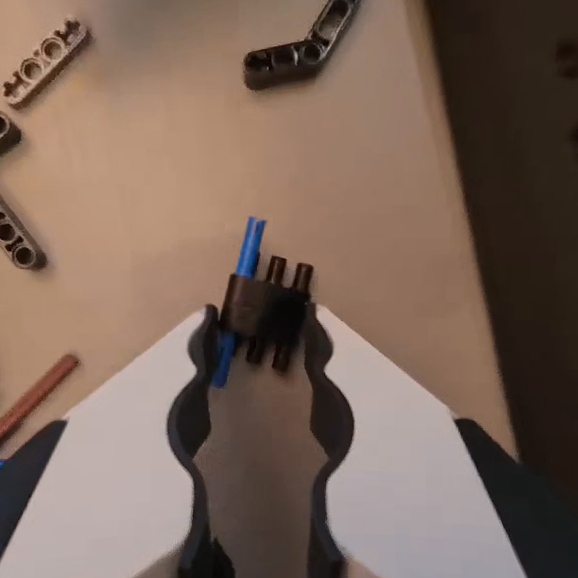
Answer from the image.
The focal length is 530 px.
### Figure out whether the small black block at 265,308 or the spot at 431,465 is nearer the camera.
The spot at 431,465.

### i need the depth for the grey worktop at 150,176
16.0 cm.

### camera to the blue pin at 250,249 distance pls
14.7 cm.

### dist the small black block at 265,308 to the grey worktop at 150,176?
5.3 cm.

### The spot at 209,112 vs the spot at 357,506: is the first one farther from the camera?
Yes.

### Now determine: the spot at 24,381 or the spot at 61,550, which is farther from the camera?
The spot at 24,381.

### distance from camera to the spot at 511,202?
15.6 cm.

